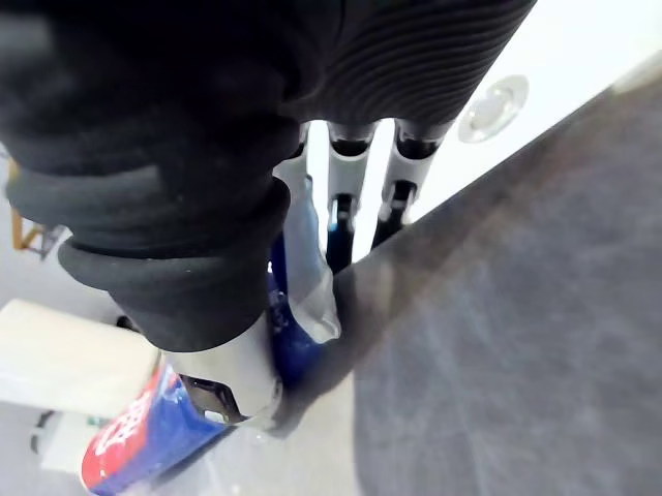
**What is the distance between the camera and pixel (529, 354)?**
Estimated at 7.2 cm.

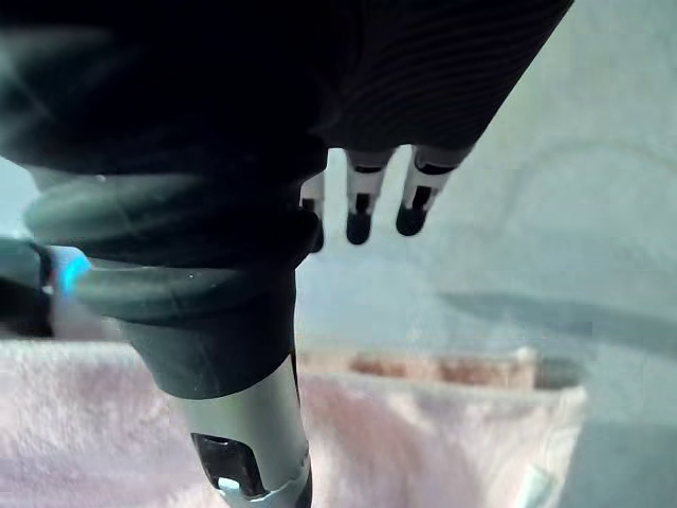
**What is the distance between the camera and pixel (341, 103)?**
Estimated at 6.6 cm.

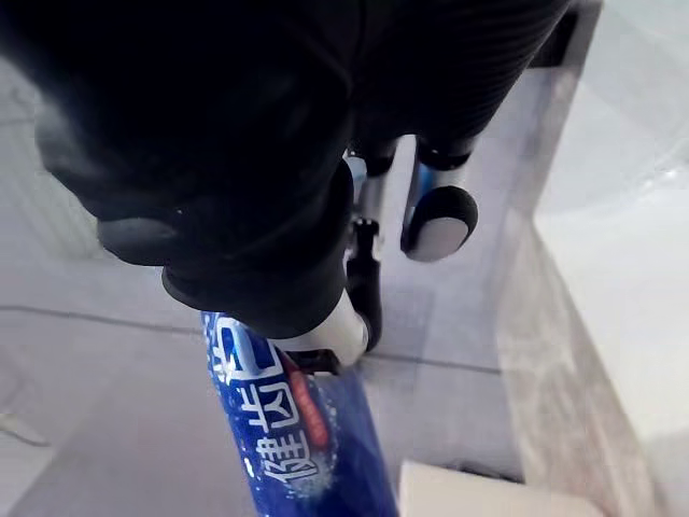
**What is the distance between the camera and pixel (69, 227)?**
Estimated at 63.1 cm.

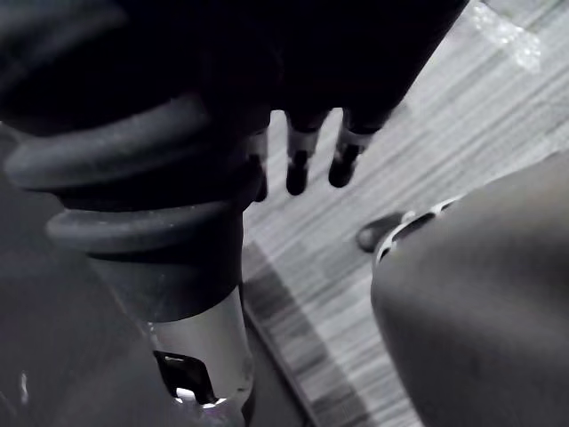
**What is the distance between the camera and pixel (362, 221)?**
Estimated at 57.3 cm.

